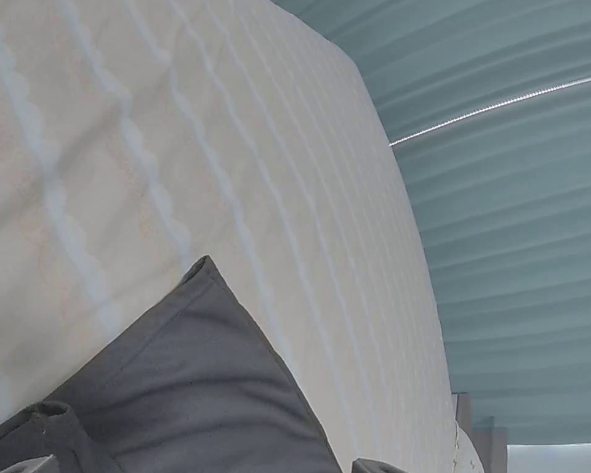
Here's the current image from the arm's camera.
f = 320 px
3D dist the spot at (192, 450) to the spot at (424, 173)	147.4 centimetres.
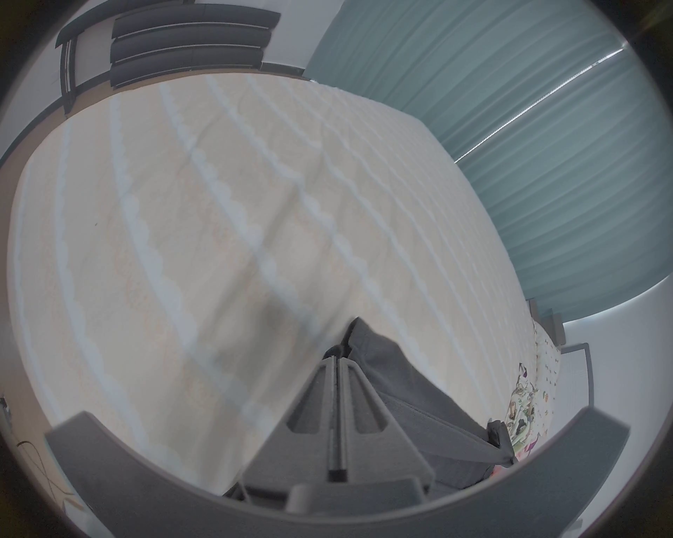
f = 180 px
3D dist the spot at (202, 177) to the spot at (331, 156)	17.6 centimetres.
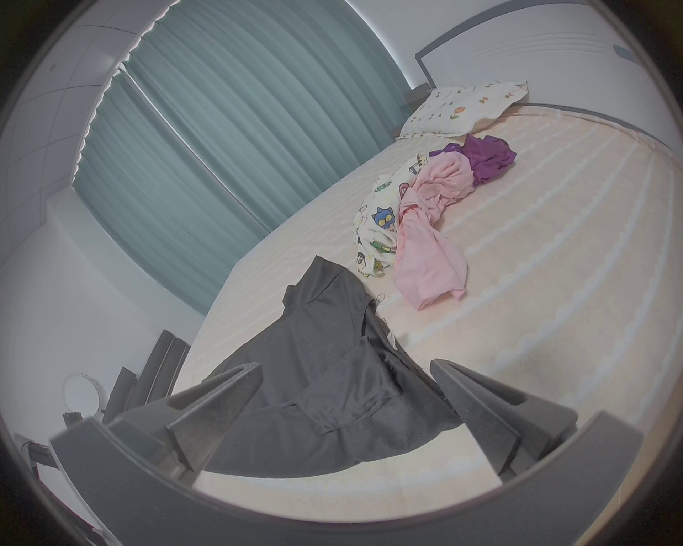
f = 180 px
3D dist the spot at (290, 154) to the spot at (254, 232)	77.0 centimetres.
